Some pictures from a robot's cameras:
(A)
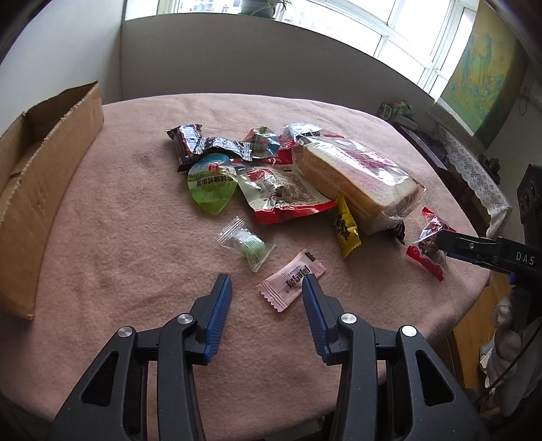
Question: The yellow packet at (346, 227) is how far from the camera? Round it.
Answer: About 6 inches

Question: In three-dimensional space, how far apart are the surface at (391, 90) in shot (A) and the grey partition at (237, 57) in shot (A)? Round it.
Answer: About 28 inches

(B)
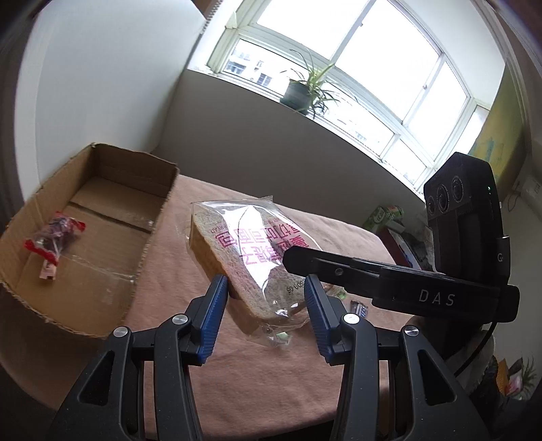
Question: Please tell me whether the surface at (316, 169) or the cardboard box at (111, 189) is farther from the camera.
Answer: The surface at (316, 169)

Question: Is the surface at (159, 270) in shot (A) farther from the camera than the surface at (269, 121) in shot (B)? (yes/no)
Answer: No

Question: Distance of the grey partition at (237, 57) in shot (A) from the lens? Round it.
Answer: About 21 inches

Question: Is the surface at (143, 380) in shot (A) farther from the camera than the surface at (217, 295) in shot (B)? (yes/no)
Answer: No

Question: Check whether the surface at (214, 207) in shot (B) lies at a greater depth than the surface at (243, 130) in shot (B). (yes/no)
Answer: No

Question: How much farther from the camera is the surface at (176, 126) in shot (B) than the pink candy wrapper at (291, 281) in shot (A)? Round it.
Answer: 21 inches

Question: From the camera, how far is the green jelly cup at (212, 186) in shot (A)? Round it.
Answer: About 6 inches

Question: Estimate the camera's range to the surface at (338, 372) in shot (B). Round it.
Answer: About 9 inches

